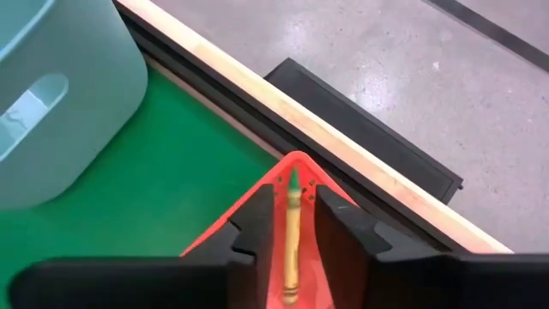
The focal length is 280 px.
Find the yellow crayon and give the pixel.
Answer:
(291,245)

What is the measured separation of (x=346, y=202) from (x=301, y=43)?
118.1 centimetres

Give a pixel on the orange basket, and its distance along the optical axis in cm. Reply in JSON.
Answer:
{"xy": [297, 163], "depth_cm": 16.1}

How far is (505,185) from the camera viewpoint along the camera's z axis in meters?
1.015

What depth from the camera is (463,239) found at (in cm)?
19.5

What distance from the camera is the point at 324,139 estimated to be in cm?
21.1

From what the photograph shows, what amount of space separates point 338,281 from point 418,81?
1.227 metres

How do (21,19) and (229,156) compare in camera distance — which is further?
(21,19)

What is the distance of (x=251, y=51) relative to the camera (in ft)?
3.812

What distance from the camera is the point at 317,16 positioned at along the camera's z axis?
1.198 meters

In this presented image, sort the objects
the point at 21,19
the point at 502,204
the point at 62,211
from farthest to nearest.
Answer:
the point at 502,204 > the point at 21,19 > the point at 62,211

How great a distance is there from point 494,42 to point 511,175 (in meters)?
0.562

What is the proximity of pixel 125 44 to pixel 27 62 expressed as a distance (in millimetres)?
68

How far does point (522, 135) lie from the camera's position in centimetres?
106.0

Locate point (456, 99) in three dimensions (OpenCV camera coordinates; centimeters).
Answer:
(73.4, -21.2, 109.8)

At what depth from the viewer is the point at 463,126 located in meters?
1.070

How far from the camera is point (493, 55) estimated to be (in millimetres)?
1142

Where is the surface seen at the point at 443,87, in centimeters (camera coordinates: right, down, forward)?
(69.0, -26.2, 111.1)

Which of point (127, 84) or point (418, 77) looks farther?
point (418, 77)
